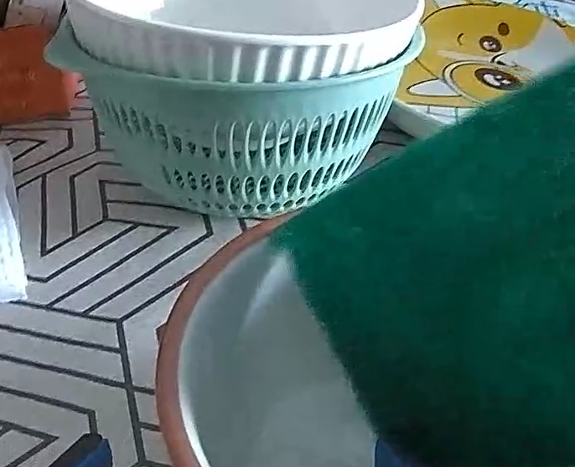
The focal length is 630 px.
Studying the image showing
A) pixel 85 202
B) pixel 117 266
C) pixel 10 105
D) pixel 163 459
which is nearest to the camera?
pixel 163 459

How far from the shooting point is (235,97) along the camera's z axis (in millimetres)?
192

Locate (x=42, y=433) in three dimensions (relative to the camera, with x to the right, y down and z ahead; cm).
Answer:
(-7.8, 6.3, 18.2)

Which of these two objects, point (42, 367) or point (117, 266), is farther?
point (117, 266)

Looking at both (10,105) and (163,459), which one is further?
(10,105)

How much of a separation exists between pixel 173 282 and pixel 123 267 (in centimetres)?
2.2

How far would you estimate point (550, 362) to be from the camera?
117 mm

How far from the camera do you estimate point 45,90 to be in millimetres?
307

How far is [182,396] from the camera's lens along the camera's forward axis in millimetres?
124

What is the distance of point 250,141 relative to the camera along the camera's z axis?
8.23 inches

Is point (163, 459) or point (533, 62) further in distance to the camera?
point (533, 62)

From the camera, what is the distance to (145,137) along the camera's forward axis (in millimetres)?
217

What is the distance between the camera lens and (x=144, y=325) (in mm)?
218

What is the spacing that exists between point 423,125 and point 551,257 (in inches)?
6.59

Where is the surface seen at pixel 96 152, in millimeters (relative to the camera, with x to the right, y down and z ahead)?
(-93, -41, 297)

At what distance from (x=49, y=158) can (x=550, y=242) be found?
24.5 cm

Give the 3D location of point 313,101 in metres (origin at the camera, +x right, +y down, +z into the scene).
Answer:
(0.009, -0.043, 0.200)

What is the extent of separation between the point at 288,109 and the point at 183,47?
0.04 metres

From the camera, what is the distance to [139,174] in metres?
0.24

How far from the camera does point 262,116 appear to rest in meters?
0.20

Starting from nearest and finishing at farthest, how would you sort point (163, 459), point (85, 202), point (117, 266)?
point (163, 459), point (117, 266), point (85, 202)

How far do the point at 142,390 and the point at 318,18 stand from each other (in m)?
0.17

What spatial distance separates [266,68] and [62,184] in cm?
13.7
